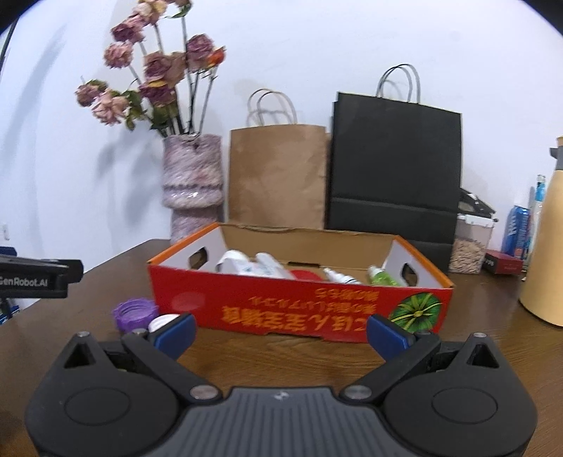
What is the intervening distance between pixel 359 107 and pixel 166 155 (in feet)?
1.260

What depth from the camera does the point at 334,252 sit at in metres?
0.469

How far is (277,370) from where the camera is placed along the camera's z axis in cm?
22.3

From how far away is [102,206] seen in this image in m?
0.660

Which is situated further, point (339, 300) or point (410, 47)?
point (410, 47)

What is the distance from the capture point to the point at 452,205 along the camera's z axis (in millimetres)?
417

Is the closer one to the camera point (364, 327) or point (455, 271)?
point (364, 327)

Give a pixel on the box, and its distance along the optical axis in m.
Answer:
(299, 309), 0.254 m

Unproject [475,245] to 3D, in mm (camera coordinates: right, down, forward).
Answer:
(409, -18, 444)

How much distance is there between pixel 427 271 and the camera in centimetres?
29.7

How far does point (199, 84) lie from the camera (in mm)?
519

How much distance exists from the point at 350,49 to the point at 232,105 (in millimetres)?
311

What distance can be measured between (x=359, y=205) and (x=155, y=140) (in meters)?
0.530

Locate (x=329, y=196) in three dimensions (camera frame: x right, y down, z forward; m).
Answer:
(0.087, -0.106, 0.469)

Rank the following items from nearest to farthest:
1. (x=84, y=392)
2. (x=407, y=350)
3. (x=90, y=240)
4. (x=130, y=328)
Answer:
(x=84, y=392)
(x=407, y=350)
(x=130, y=328)
(x=90, y=240)

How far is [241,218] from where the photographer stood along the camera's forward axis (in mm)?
548

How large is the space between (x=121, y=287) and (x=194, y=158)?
0.271 m

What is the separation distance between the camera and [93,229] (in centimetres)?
69.1
